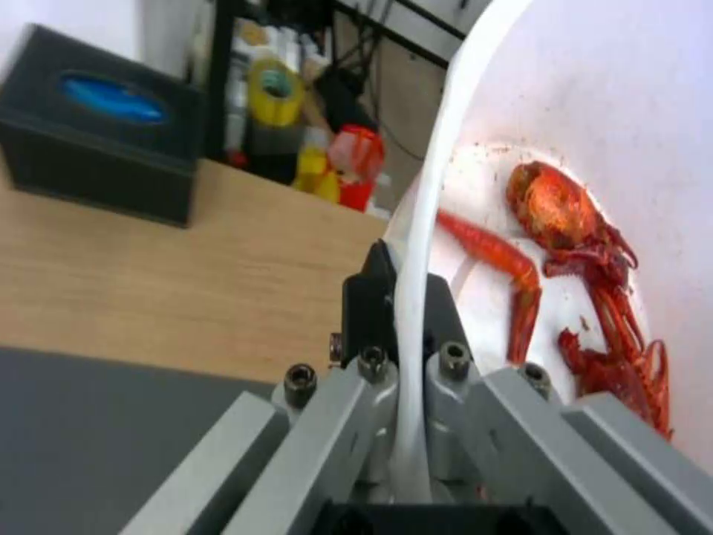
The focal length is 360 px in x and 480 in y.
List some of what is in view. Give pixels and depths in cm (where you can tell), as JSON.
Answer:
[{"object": "yellow tape roll", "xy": [276, 83], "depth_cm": 84.1}, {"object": "bowl", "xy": [594, 89]}]

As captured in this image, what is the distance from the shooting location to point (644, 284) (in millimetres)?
221

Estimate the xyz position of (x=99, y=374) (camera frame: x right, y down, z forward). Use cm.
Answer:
(-28.1, 8.8, 39.4)

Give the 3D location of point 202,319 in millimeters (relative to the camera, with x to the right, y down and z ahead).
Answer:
(-198, 49, 468)

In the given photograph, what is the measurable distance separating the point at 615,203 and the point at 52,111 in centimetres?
53.4

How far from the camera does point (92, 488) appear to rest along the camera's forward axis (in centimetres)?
35.4

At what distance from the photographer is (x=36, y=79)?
40.2 centimetres

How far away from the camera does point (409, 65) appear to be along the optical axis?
2612 mm

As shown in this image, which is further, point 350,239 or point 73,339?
point 350,239

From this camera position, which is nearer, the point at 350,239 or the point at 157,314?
the point at 157,314

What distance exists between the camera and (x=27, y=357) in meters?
0.373

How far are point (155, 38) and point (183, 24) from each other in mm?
141

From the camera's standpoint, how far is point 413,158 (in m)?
2.156

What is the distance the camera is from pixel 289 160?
895 millimetres

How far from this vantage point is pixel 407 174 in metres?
2.065

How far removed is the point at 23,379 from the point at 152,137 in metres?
0.234

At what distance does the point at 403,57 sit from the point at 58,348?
8.658 feet

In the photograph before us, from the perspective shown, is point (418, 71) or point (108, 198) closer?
point (108, 198)
